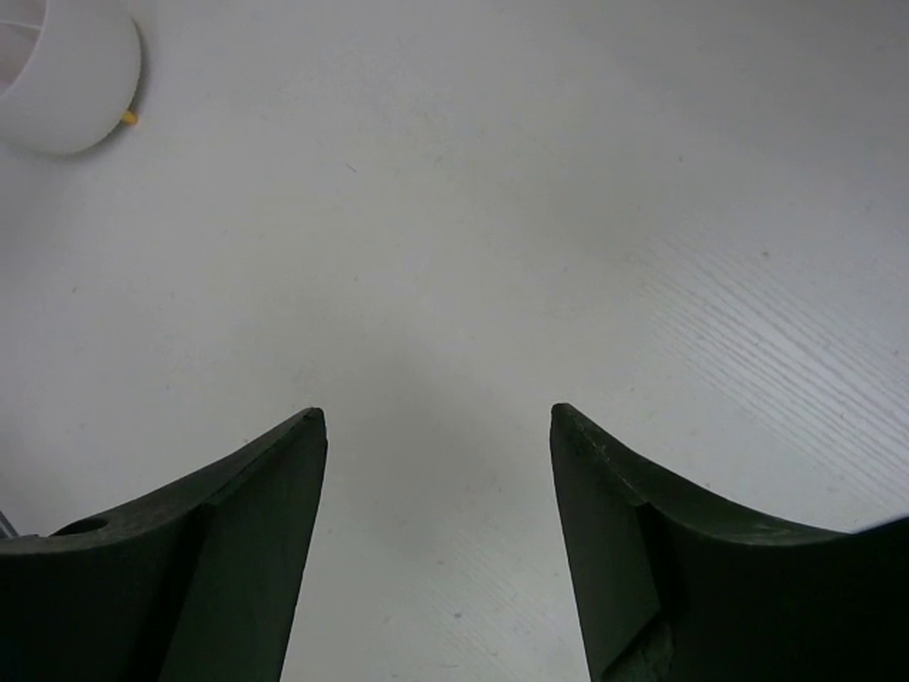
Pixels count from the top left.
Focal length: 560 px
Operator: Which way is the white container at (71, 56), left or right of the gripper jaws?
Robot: Left
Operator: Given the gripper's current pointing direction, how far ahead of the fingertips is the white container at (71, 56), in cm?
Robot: 33.4 cm
